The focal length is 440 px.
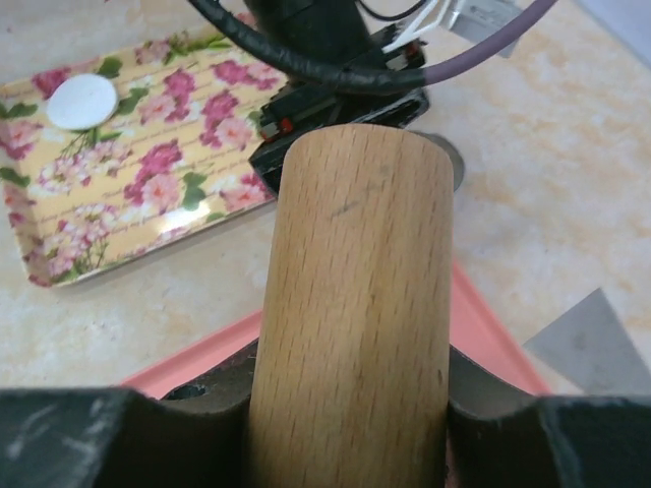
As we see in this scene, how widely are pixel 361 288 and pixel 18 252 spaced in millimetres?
374

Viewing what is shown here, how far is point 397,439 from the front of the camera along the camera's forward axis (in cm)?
6.4

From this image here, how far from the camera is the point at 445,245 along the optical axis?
0.079 meters

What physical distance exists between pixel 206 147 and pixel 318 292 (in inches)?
13.69

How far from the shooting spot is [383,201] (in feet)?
0.239

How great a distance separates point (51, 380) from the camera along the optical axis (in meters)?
0.312

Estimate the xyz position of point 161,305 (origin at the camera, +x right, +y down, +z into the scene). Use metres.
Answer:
(-0.120, 0.045, 0.334)

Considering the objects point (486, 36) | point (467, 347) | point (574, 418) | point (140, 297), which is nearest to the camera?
point (574, 418)

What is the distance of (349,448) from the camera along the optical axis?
0.063 meters

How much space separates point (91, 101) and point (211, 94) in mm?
105

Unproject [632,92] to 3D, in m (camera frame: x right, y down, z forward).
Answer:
(0.316, -0.157, 0.424)

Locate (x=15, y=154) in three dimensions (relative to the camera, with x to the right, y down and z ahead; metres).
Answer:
(-0.260, -0.076, 0.393)

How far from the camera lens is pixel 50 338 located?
325 mm

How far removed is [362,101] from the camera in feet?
0.751

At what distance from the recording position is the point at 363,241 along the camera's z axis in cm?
7.1

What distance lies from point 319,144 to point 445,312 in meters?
0.037

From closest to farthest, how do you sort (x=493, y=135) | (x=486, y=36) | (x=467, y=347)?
(x=486, y=36) < (x=467, y=347) < (x=493, y=135)

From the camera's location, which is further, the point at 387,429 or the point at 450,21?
the point at 450,21

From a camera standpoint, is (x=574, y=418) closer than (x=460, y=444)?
Yes

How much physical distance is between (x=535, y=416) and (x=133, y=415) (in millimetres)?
32

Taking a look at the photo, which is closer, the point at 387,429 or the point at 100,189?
the point at 387,429

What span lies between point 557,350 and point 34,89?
0.503m

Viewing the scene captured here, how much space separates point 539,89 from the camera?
1.397 feet
